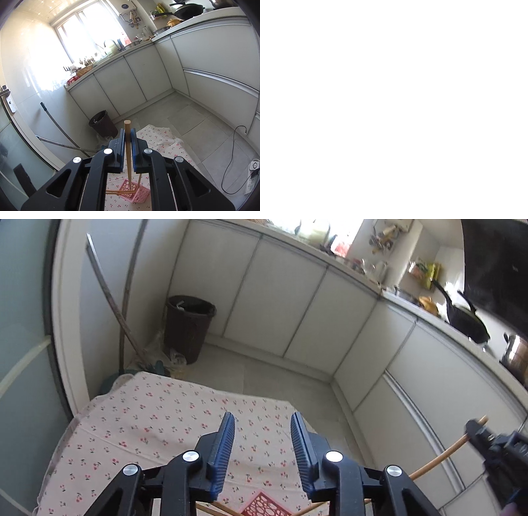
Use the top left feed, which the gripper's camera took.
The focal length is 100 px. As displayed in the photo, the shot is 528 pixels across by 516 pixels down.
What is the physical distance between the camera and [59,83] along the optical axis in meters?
0.962

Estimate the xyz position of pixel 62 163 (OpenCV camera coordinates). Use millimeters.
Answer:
(-402, 343, 447)

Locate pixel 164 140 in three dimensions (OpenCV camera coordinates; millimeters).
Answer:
(185, 169, 464)

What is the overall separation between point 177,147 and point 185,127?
44.1 centimetres

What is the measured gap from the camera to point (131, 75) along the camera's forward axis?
1.123 metres

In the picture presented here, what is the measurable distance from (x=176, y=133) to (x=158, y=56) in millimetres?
887

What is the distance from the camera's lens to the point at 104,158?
68 millimetres

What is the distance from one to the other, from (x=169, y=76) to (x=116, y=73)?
2.184 feet

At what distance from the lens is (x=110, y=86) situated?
1.144 meters

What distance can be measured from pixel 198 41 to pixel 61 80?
1.424 meters

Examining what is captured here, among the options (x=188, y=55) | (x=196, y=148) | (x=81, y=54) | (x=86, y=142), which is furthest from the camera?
(x=81, y=54)

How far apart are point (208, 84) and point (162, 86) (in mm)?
713

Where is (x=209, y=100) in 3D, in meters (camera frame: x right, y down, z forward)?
(0.651, -0.054, 0.609)

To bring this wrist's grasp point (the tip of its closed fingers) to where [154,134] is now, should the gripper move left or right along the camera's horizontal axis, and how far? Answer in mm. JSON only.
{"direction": "right", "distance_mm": 146}

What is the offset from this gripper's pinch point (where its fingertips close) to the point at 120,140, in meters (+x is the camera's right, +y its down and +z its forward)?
(-0.009, -0.003, -0.034)

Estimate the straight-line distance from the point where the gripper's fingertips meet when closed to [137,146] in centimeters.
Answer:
4.5

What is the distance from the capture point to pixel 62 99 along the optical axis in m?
0.925

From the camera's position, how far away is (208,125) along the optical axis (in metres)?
0.619

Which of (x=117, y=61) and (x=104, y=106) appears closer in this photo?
(x=117, y=61)

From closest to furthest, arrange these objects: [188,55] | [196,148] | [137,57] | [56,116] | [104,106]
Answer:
[196,148], [188,55], [56,116], [137,57], [104,106]

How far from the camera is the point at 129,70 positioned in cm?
109.6

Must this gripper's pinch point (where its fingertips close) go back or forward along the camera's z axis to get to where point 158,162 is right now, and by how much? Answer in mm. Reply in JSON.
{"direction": "back", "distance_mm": 67}

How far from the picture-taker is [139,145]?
88mm

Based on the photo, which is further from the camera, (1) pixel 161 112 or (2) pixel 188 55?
(1) pixel 161 112

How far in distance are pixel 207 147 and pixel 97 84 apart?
1231 mm

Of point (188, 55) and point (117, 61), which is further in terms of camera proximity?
point (117, 61)

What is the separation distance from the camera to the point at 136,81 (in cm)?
116.3
